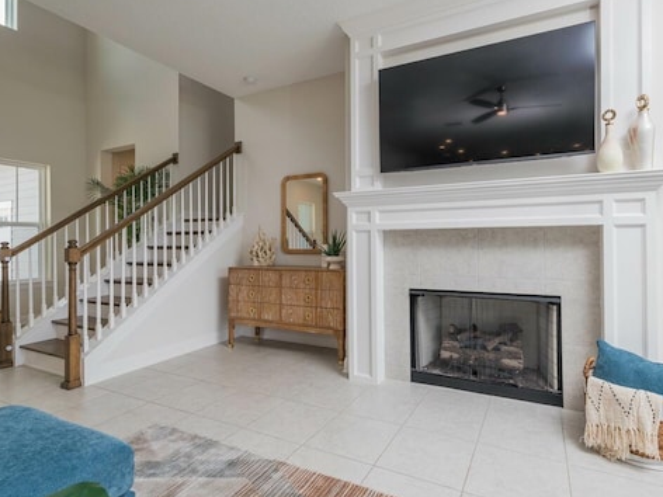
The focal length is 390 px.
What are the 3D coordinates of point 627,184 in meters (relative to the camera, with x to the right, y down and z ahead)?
(1.69, -0.36, 2.06)

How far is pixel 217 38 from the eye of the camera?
3.37 meters

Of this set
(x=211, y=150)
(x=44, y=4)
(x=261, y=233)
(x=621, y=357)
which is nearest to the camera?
(x=621, y=357)

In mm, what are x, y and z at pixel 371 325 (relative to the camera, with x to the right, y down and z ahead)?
(322, 593, 3013)

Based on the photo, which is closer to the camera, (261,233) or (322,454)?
(322,454)

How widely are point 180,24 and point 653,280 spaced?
150 inches

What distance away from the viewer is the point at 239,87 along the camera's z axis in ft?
14.7

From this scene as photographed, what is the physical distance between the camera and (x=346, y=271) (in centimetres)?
331

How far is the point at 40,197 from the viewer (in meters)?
6.29

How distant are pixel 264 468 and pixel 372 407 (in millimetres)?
874

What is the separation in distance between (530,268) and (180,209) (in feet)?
14.5

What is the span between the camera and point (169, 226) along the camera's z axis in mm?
5158

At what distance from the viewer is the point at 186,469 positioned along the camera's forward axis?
1.96 metres

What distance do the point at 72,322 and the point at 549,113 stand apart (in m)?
3.72

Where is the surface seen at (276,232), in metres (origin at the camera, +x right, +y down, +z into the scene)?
(-0.63, -0.20, 4.56)

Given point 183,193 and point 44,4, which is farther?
point 183,193

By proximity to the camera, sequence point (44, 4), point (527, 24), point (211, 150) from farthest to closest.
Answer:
point (211, 150), point (44, 4), point (527, 24)

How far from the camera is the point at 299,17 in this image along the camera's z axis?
300 cm

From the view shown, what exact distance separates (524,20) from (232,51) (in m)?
2.50

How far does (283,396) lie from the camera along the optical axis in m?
2.83

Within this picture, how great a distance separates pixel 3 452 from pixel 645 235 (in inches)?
118

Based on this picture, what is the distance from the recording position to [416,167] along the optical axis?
2.79 meters

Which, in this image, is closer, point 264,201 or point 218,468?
point 218,468
